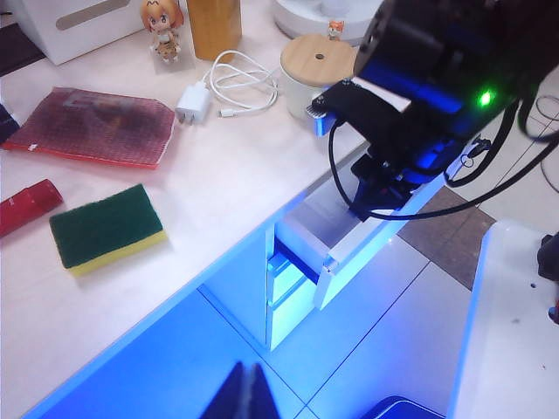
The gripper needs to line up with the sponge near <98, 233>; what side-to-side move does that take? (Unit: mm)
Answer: About 192 mm left.
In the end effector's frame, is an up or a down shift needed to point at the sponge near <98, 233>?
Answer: The gripper should go down.
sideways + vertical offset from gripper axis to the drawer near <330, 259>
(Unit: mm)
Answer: The gripper should go 60 mm right and 214 mm down.
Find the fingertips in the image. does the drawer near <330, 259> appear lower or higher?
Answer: The drawer near <330, 259> is higher in the image.
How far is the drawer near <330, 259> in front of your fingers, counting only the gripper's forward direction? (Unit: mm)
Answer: Around 339 mm to go.
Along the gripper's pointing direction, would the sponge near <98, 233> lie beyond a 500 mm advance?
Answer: nope
